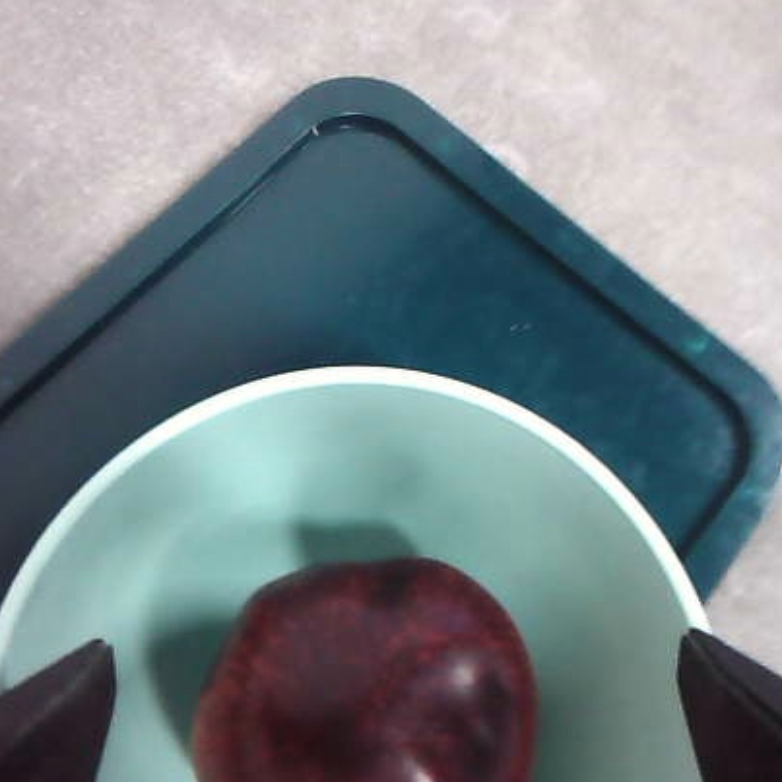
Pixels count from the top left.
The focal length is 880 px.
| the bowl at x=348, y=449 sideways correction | 1.2cm left |
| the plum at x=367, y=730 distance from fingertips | 2.0cm |
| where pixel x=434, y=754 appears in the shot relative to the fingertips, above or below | below |
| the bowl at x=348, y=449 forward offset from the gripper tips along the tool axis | 6.4cm |
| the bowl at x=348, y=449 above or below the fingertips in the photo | above |
